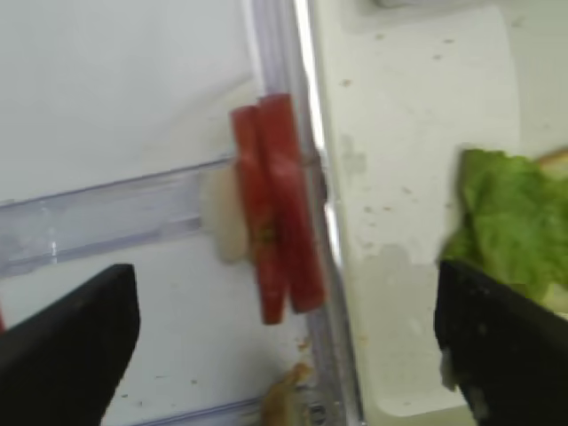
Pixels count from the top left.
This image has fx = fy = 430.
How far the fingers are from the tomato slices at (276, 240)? 0.048 m
